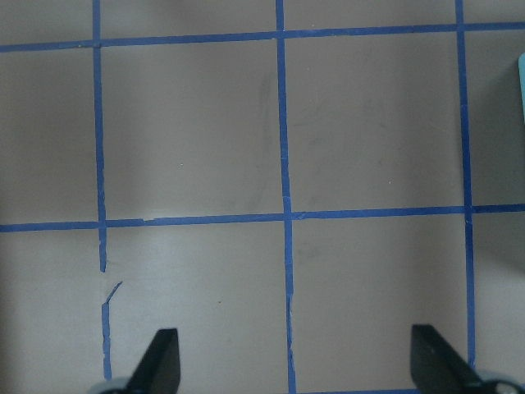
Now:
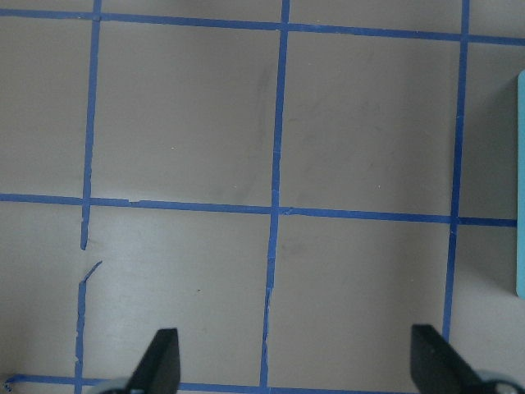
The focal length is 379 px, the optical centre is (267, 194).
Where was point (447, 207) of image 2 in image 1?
[460, 197]
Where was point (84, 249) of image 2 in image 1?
[103, 271]
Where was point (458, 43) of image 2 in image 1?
[455, 33]
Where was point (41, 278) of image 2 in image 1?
[64, 304]
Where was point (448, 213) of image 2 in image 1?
[461, 203]
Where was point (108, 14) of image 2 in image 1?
[108, 40]
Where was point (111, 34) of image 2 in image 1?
[112, 60]
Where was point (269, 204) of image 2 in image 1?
[281, 211]
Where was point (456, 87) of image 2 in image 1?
[457, 77]
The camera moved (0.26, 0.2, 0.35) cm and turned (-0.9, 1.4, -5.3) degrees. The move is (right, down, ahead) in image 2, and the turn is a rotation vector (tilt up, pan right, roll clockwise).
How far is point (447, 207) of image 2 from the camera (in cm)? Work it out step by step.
Same point in image 1: (460, 197)
Lens distortion: small
With the camera's turn undone = (460, 197) rotated by (0.9, -1.4, 5.3) degrees = (448, 208)
Parallax in x = 448 - 447 = 1 px, too small to triangulate
Depth by eye ~ 50.2 cm
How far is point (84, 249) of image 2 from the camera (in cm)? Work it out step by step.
Same point in image 1: (103, 271)
Lens distortion: small
With the camera's turn undone = (103, 271) rotated by (0.9, -1.4, 5.3) degrees = (86, 250)
Parallax in x = 86 - 84 = 2 px, too small to triangulate
Depth by eye ~ 49.9 cm
